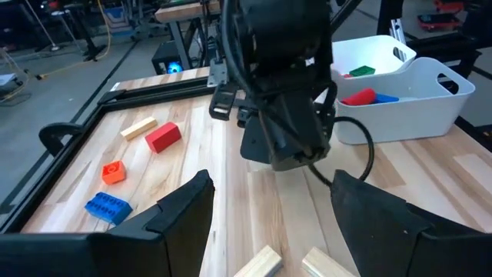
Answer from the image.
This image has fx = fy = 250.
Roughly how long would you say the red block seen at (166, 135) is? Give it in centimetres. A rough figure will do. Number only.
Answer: 6
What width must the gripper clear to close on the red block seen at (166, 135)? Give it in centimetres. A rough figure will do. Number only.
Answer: 4
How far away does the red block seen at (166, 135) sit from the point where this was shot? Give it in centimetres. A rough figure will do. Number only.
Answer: 49
